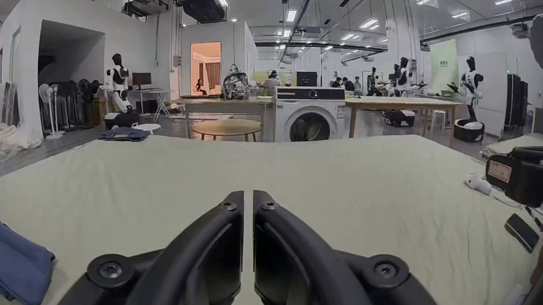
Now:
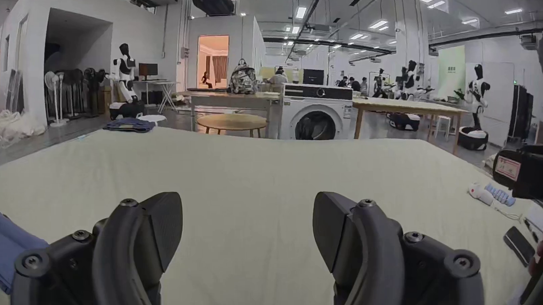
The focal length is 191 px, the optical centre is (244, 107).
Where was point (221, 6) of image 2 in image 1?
[212, 12]
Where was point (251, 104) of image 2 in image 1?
[245, 109]
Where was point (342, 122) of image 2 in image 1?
[336, 122]
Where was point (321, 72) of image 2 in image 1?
[314, 74]
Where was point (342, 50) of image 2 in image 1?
[335, 51]
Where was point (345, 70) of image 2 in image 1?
[338, 71]
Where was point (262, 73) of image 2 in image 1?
[256, 77]
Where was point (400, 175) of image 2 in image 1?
[395, 171]
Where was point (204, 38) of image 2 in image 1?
[196, 45]
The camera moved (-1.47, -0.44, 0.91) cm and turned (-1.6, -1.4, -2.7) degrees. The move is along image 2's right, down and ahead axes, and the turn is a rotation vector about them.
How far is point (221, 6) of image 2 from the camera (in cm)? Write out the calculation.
Match in image 1: (212, 12)
Lens distortion: too large to triangulate
Depth by eye ≈ 550.7 cm
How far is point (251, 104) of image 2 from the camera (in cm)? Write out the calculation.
Match in image 1: (245, 109)
Lens distortion: small
Corrected for the turn = (245, 109) rotated by (1.6, 1.4, 2.7) degrees = (250, 104)
Shift in x = 250 - 251 = -1 px, too small to triangulate
Depth by eye ≈ 167.2 cm
